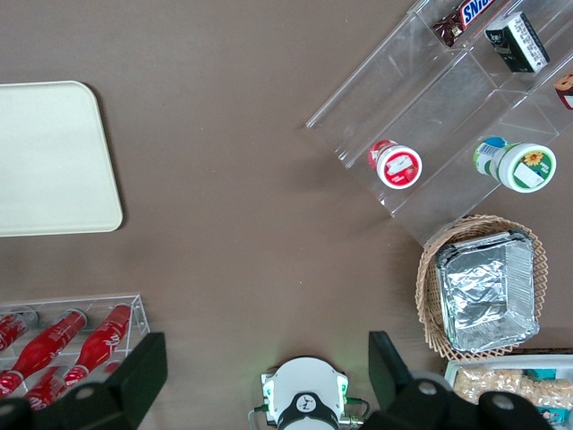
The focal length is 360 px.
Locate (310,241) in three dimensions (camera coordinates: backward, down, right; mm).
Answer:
(-658, 54, 34)

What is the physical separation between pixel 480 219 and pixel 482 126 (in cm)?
15.2

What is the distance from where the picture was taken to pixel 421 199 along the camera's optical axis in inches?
23.68

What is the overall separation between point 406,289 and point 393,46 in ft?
1.444

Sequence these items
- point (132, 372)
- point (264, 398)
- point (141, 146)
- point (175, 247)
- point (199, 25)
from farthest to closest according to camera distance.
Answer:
point (264, 398) > point (175, 247) > point (141, 146) > point (199, 25) > point (132, 372)

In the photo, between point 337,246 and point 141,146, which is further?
point 337,246

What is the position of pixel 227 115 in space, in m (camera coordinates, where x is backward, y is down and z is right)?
(-0.581, -0.159, -0.105)

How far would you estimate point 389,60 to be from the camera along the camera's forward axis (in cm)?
55.4

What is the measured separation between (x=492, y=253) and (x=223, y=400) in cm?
62.7

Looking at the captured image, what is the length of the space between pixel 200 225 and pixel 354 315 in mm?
355

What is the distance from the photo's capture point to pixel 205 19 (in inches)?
21.05

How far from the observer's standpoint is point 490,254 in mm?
587

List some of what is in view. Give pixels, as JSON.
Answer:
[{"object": "cream tray", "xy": [50, 161]}]

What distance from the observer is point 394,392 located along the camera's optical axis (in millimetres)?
105

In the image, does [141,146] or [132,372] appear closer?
[132,372]

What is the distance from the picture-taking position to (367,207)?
2.093 ft

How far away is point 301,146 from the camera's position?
1.968ft

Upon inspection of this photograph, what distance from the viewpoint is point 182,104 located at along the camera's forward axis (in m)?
0.574
